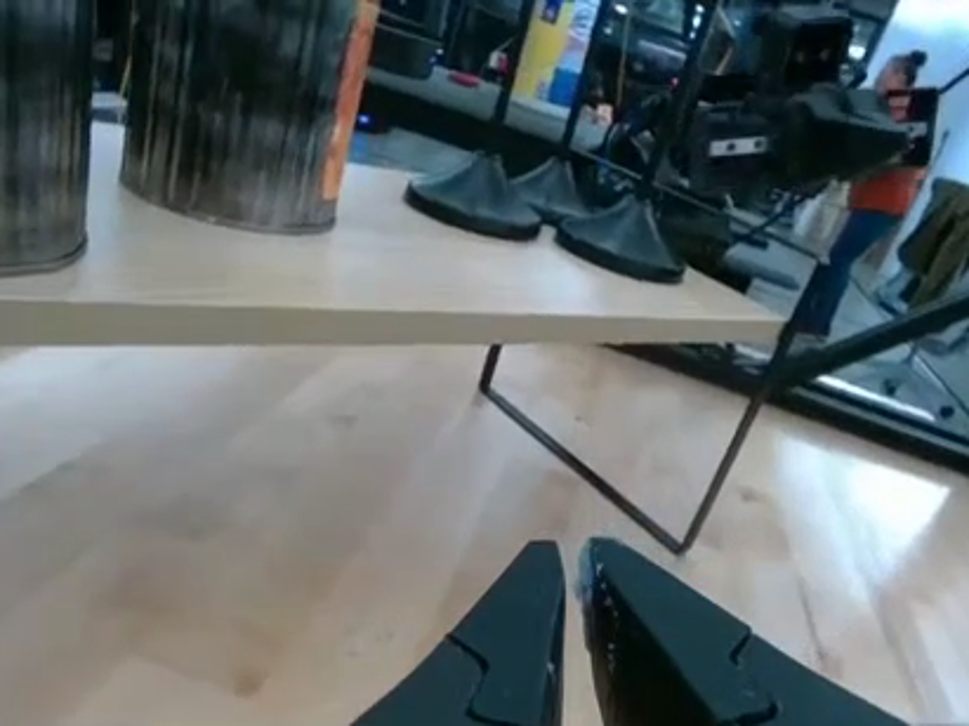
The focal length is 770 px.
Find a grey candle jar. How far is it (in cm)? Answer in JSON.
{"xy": [246, 74], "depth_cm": 23.1}
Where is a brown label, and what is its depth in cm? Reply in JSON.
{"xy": [357, 60], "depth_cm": 25.3}
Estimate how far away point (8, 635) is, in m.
0.263
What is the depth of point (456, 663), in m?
0.069
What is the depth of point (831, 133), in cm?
48.4
